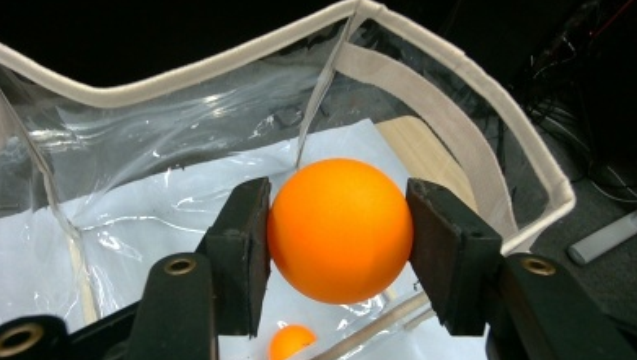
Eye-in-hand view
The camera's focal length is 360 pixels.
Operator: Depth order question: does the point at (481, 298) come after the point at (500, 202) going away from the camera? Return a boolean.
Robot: false
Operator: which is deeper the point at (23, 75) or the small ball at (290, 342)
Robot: the small ball at (290, 342)
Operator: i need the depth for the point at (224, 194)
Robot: 361 mm
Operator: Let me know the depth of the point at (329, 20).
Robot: 216 mm
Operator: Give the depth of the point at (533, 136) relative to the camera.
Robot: 194 mm
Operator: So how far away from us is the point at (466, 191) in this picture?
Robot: 462 mm
